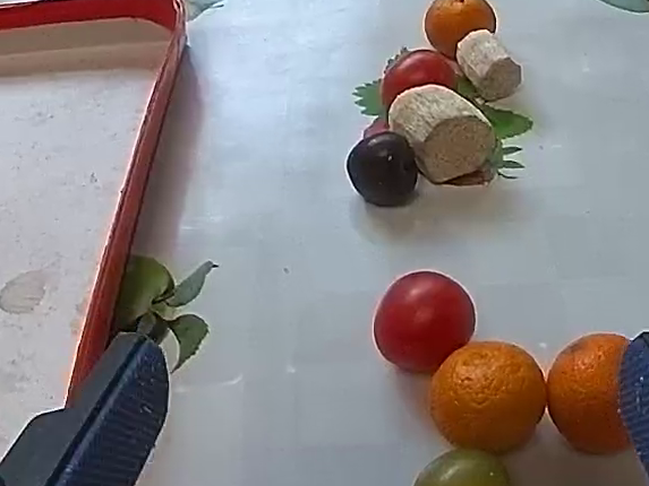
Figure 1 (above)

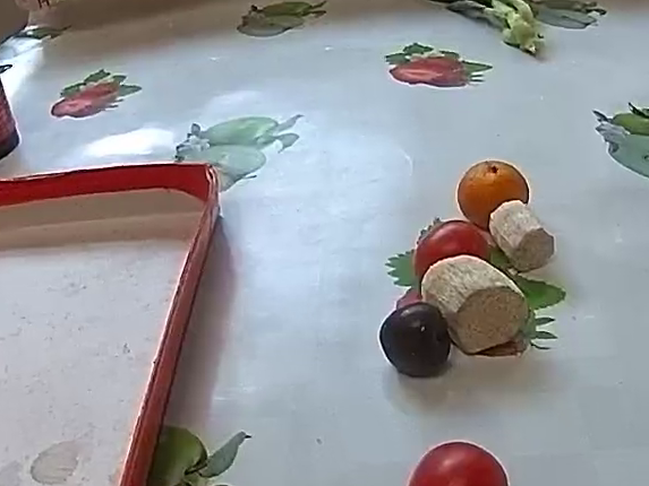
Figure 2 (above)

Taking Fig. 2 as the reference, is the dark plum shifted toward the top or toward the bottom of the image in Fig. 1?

toward the top

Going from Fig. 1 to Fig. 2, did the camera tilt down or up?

up

